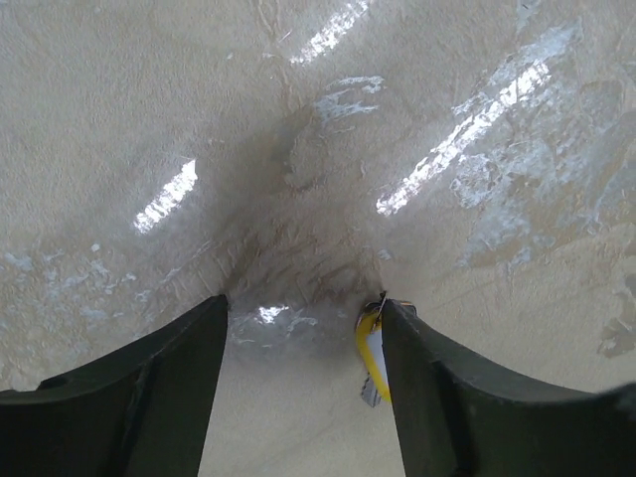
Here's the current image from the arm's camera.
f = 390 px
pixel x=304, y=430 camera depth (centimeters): 17.7
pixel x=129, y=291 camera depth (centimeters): 14.8
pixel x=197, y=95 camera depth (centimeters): 12.7
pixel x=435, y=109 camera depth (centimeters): 13.3
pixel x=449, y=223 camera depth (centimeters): 14.8
